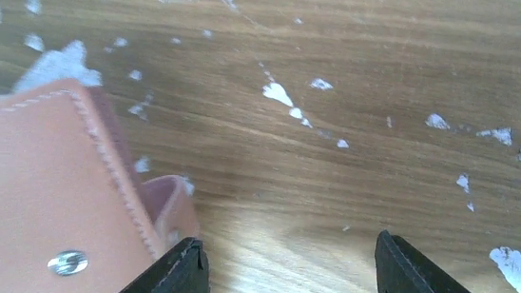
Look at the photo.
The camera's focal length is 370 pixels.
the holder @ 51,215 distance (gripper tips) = 7 cm
